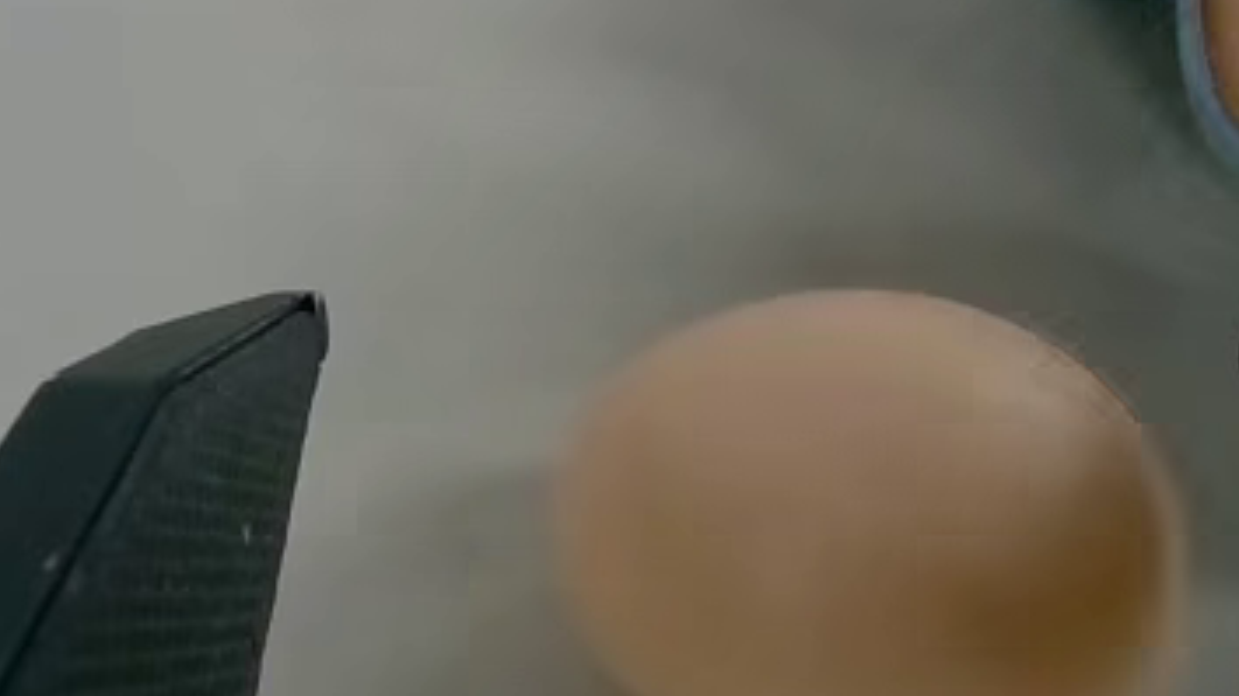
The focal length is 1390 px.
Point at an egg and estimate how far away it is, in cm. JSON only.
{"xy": [876, 533], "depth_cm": 9.5}
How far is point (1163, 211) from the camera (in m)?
0.164
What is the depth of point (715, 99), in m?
0.170
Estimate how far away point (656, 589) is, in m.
0.100
